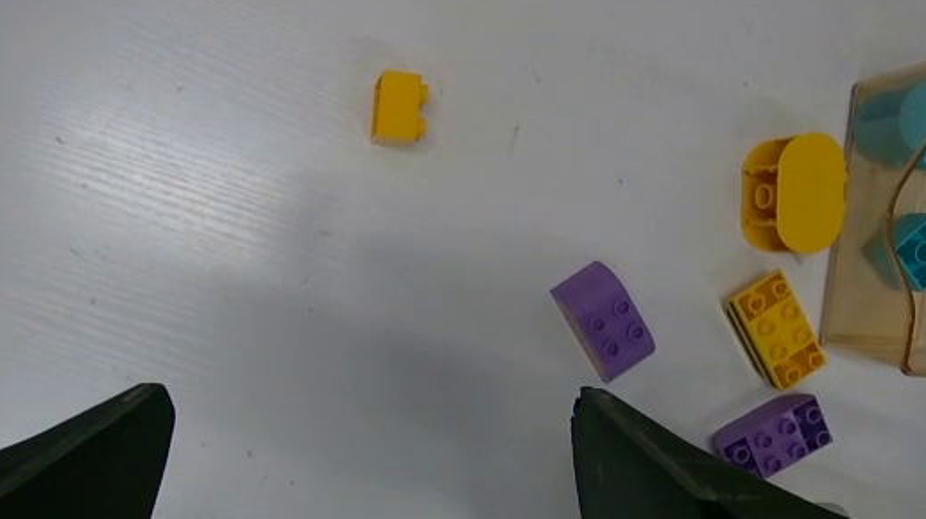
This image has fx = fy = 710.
<question>Someone who gets it right says the yellow brick at 776,328 is on which side of the gripper in the camera view, left or right?
[A] right
[B] left</question>
<answer>A</answer>
<question>If the small yellow lego at 398,106 and the rounded yellow lego at 794,190 traded places, would the rounded yellow lego at 794,190 then be on the right or left of the small yellow lego at 398,106 in the photo?
[A] right
[B] left</question>
<answer>B</answer>
<question>Counting items across the picture from one side, which side, right or left, should you count from for the yellow brick at 776,328 to be counted before the small yellow lego at 398,106?
[A] right
[B] left</question>
<answer>A</answer>
<question>If the photo were rotated 90 degrees clockwise, which would be further right: the yellow brick at 776,328 or the rounded yellow lego at 794,190?
[A] the rounded yellow lego
[B] the yellow brick</question>
<answer>A</answer>
